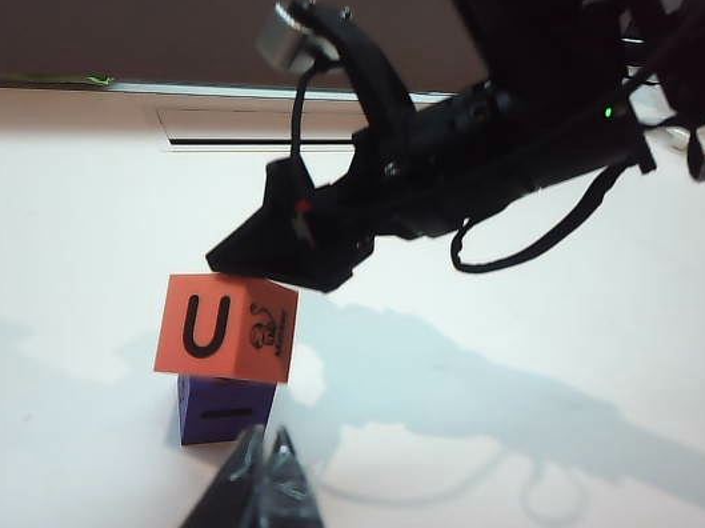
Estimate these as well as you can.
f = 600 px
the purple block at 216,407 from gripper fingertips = 0.28m.
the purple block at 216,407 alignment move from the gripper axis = 0.06m to the left, 0.20m down.
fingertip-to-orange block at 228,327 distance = 0.23m.
